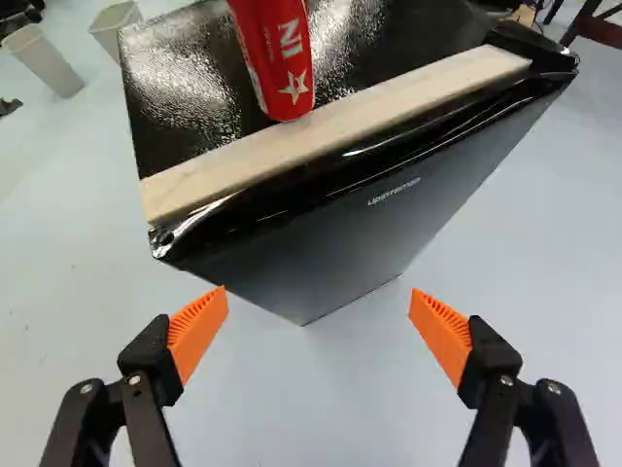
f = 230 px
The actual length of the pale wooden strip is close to 16.7 inches.
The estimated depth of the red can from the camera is 7.6 inches.
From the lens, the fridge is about 11.0 inches away.
